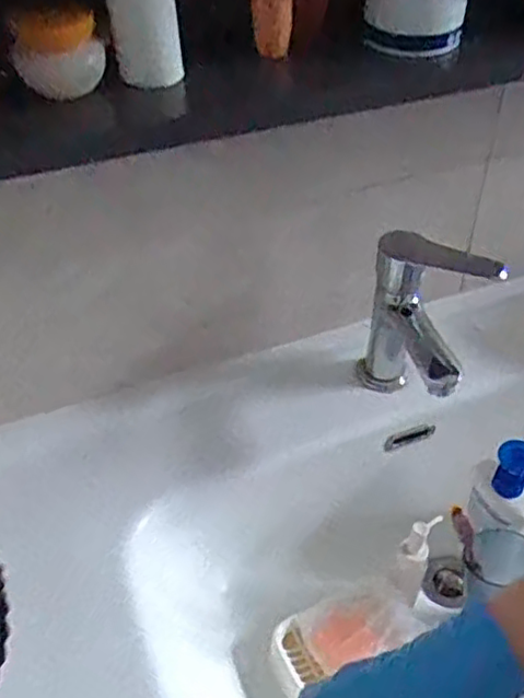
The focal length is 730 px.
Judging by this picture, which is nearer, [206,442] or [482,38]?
[482,38]

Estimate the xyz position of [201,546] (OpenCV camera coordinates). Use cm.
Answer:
(-5.9, 19.2, 70.4)

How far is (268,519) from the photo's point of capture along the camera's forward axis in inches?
28.67

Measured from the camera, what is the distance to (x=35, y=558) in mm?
623

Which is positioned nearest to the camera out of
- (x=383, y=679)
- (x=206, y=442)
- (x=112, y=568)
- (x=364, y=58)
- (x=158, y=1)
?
(x=383, y=679)

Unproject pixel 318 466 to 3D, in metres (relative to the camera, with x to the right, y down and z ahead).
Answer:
(0.058, 0.121, 0.742)

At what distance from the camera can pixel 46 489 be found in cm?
65.1

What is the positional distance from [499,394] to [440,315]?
0.105 metres

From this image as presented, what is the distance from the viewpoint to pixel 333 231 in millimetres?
714

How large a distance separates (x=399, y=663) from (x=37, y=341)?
44.2cm

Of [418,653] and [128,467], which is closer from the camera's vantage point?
[418,653]

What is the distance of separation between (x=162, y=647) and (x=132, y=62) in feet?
1.548

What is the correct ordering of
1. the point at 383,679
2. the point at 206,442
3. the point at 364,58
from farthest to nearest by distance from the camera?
the point at 206,442
the point at 364,58
the point at 383,679

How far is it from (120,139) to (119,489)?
33.1 centimetres

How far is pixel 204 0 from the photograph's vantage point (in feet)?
1.545

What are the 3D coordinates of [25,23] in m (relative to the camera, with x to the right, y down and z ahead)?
(-0.131, -0.181, 0.439)

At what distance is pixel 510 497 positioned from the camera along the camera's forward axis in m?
0.672

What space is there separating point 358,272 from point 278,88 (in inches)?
11.85

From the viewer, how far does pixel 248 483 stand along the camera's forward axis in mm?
727

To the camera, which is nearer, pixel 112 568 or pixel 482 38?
pixel 482 38

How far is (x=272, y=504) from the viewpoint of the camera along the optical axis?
2.396 ft

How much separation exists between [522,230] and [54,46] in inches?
23.20

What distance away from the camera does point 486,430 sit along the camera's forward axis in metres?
0.753
